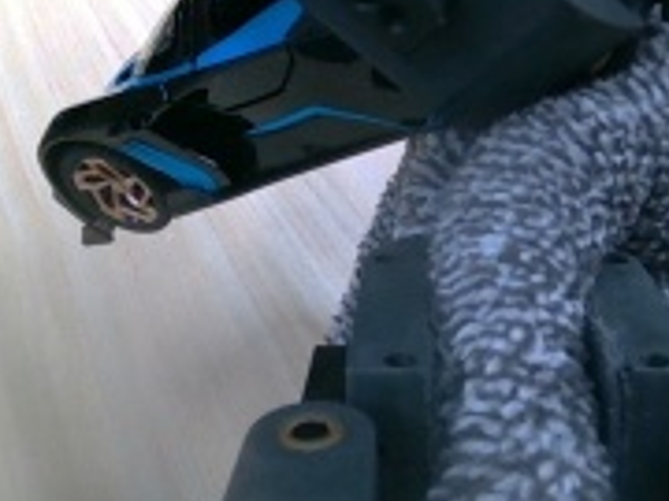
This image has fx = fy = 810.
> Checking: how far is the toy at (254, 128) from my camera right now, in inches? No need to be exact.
Roughly 5in
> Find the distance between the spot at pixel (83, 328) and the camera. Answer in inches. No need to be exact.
Roughly 9in
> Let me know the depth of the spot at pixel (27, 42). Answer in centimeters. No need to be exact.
Roughly 33cm
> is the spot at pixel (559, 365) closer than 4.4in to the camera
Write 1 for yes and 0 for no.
1
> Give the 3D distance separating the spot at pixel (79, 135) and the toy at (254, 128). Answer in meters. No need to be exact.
Roughly 0.03m
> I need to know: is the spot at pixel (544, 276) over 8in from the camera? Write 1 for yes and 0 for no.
0
